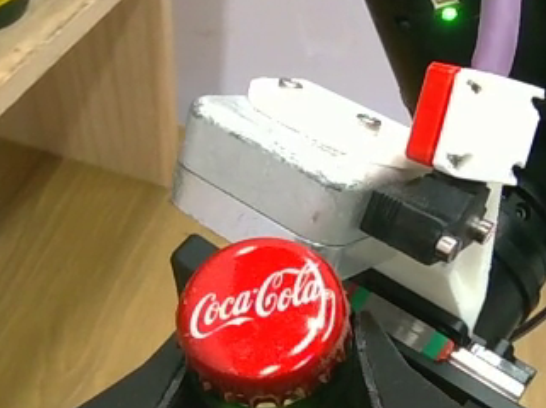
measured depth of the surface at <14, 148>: 60 centimeters.
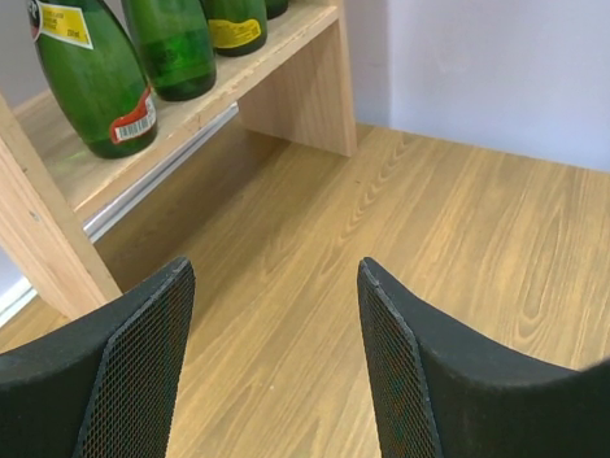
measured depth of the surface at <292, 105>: 71 centimeters.
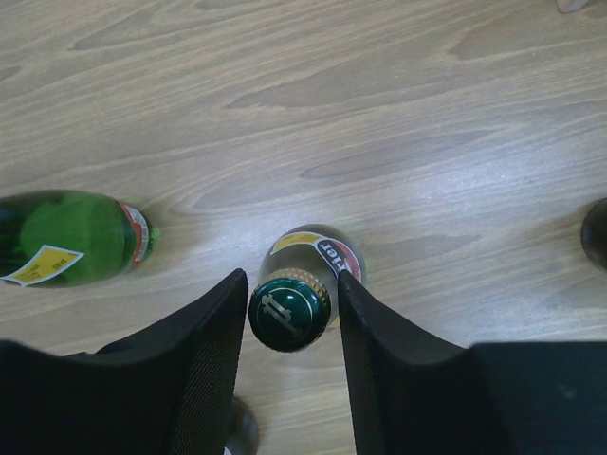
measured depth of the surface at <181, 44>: 32 centimeters.
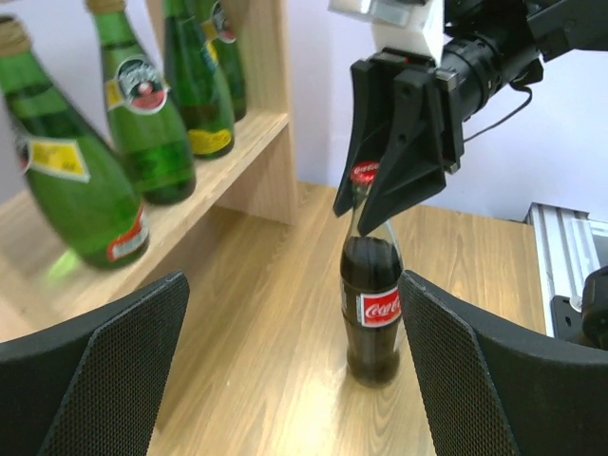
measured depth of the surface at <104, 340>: 9 centimeters.
